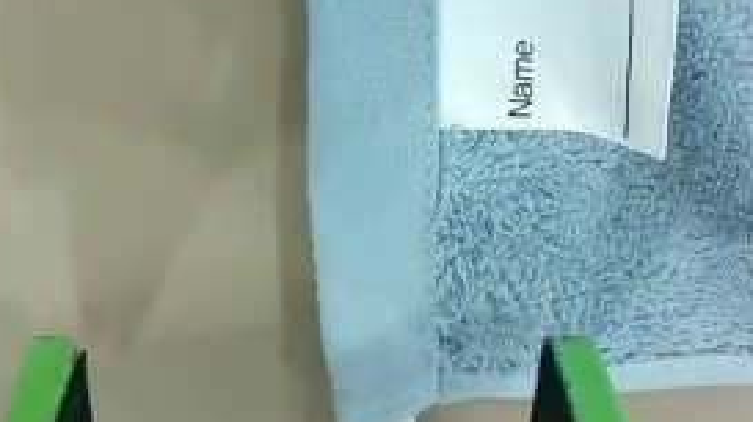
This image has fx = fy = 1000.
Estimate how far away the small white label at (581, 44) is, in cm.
14.3
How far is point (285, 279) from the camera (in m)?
0.157
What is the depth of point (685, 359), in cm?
16.3
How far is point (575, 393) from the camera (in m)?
0.118
